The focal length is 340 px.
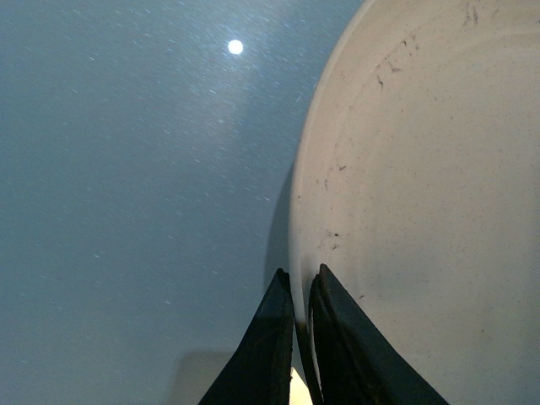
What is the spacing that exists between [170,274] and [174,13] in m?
0.101

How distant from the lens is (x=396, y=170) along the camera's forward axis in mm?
115

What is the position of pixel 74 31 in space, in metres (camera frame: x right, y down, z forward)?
(-0.073, -0.066, 0.126)

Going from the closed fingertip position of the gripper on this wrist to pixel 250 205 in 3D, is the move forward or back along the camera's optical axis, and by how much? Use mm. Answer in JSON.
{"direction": "forward", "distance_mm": 29}

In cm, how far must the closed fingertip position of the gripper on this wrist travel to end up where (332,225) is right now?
2.0

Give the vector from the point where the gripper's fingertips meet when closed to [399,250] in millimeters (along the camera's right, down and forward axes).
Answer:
(35, -7, 12)

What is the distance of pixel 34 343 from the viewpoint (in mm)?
120

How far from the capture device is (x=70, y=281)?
0.402 feet

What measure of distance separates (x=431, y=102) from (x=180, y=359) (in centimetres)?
13.1

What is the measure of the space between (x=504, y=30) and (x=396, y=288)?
0.351ft

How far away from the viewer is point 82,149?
0.125 m

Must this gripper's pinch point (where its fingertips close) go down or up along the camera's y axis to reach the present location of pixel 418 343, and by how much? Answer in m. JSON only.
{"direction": "down", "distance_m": 0.025}

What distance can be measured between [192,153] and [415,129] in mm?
82

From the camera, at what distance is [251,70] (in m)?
0.133

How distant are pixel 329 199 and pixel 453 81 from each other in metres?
0.067

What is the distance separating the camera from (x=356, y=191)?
111 millimetres

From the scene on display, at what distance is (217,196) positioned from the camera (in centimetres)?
13.0

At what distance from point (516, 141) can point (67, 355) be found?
185 mm

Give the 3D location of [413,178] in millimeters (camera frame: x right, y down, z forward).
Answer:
(49, -10, 116)

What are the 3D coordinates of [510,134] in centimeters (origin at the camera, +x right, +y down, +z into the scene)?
(9.2, -2.8, 12.7)

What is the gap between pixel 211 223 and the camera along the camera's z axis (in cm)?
12.9

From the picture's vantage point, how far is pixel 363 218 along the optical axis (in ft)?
0.366
